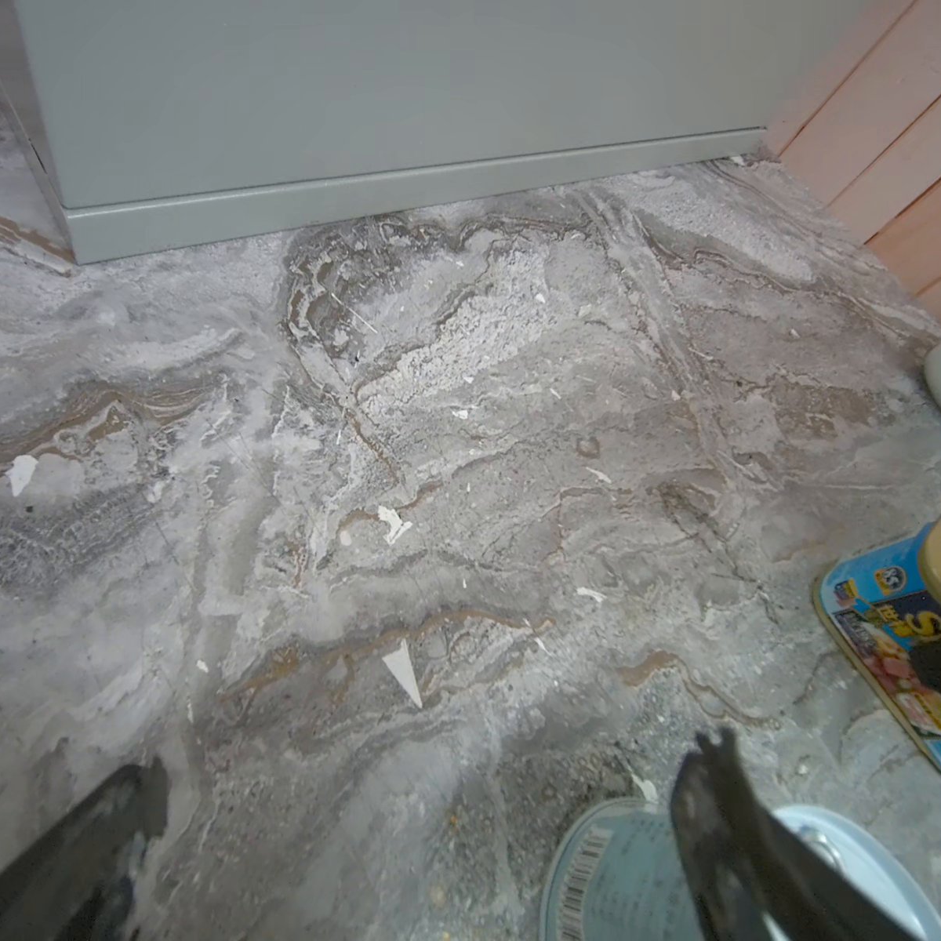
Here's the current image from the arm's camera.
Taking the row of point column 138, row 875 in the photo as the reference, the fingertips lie above it.
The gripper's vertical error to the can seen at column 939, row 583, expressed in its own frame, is 3.6 centimetres down.
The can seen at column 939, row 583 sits 23.6 centimetres from the gripper's fingertips.
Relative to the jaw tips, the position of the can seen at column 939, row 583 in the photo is higher.
